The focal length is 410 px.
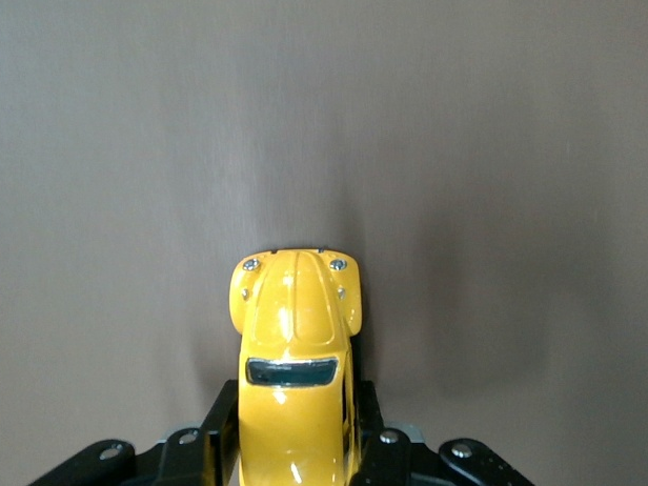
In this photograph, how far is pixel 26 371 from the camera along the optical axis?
16.4 centimetres

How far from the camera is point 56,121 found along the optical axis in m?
0.16

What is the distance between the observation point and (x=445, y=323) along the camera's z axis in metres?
0.15

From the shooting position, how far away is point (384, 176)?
152mm

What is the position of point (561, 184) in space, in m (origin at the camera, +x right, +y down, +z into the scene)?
(0.087, -0.021, 0.148)

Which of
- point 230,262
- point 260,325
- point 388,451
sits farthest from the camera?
point 230,262

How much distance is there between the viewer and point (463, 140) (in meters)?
0.15

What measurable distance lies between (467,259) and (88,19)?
0.560ft

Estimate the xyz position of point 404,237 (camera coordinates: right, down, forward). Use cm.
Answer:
(3.0, -0.2, 15.3)

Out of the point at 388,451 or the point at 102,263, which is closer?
the point at 388,451

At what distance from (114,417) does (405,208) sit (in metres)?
0.14

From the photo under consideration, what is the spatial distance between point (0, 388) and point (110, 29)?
0.494ft

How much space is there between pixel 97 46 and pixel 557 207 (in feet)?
0.60

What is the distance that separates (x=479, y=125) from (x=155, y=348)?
0.494 ft

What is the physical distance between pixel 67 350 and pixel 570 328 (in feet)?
0.64

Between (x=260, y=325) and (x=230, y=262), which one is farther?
(x=230, y=262)

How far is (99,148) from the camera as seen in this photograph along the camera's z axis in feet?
0.52

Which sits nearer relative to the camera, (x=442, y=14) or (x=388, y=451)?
(x=388, y=451)

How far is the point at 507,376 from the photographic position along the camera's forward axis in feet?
0.50

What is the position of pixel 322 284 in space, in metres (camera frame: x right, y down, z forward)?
(-0.001, 0.014, 0.136)

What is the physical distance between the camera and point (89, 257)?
16.0 cm

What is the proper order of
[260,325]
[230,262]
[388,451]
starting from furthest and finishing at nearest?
[230,262]
[260,325]
[388,451]

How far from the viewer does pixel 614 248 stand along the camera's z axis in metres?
0.15
